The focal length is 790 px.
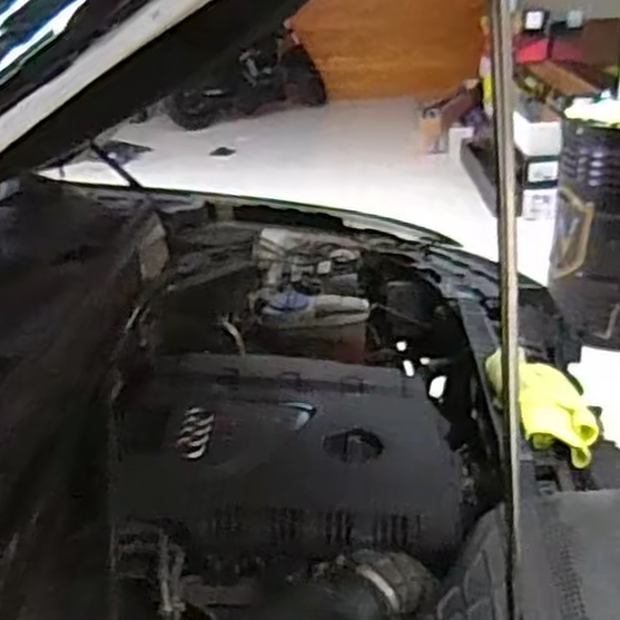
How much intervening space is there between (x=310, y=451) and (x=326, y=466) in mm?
35

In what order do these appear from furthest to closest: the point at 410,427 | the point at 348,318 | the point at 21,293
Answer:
the point at 348,318
the point at 21,293
the point at 410,427

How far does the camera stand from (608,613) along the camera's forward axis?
813 millimetres

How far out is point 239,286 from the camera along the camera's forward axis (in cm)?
174.6

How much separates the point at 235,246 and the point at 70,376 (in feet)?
2.843

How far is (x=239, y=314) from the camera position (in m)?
1.642

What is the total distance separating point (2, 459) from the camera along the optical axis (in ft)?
3.009

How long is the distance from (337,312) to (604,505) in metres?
0.709

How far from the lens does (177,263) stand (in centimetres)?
180.0

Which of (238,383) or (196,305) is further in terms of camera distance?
(196,305)

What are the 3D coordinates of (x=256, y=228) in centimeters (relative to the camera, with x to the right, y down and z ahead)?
(-12.9, -19.0, 190.2)

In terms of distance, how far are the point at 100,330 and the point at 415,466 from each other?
531 millimetres

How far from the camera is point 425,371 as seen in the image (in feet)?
5.719

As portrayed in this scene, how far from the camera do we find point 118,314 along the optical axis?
51.44 inches

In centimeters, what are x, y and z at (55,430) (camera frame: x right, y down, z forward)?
(-33.5, 15.8, 101.5)

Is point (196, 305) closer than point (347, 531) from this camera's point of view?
No

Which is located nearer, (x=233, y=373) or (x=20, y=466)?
(x=20, y=466)

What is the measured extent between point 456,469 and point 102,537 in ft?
1.758

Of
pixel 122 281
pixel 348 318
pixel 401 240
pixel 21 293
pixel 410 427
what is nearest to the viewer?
pixel 410 427

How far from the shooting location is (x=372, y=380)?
4.451 ft

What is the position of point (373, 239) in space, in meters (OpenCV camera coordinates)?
(0.148, -0.162, 1.891)

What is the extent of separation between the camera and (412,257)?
1796mm

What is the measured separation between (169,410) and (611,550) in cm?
65.9
